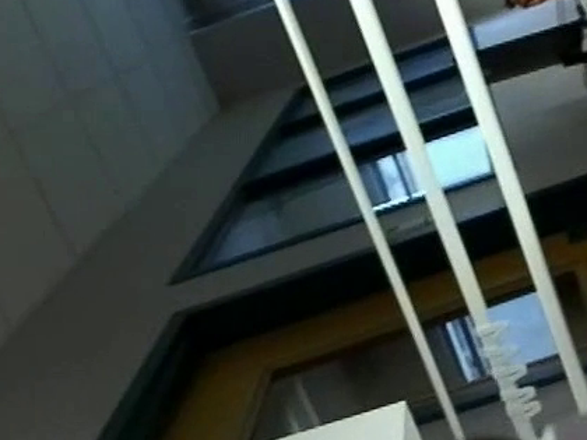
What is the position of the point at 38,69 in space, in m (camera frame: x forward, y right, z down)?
(3.889, -0.880, -0.525)

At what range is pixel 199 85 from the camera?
5.529 meters

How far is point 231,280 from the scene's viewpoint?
383.1 centimetres

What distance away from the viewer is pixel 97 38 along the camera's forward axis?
449.7cm

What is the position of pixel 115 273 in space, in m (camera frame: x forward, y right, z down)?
(3.590, -0.584, 0.185)

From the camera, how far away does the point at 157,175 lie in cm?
453.5

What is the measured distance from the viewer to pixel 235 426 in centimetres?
323.2

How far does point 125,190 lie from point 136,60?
83.0 centimetres

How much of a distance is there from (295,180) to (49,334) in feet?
5.870

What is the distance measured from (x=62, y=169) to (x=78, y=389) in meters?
1.181

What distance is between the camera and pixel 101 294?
11.252ft

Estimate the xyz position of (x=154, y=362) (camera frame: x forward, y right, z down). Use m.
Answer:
(2.973, -0.383, 0.406)

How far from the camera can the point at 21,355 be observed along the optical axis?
3.104 metres

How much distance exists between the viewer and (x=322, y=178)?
15.366ft

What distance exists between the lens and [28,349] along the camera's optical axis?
10.289 feet
